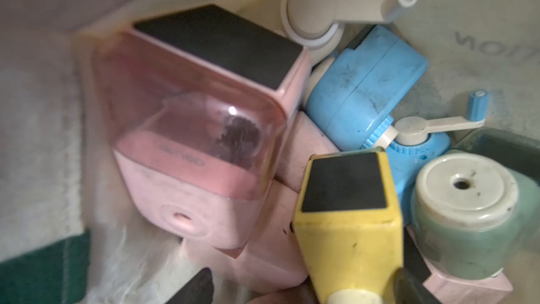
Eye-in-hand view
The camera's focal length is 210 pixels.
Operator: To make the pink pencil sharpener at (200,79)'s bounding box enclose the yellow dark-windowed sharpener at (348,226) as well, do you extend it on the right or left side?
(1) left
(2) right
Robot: 2
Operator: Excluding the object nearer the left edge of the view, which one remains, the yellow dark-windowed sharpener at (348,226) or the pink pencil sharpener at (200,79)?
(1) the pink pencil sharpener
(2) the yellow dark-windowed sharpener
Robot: 2
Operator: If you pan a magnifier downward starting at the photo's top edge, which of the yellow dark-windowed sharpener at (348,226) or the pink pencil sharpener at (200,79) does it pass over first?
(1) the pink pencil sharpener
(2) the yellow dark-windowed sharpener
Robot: 1
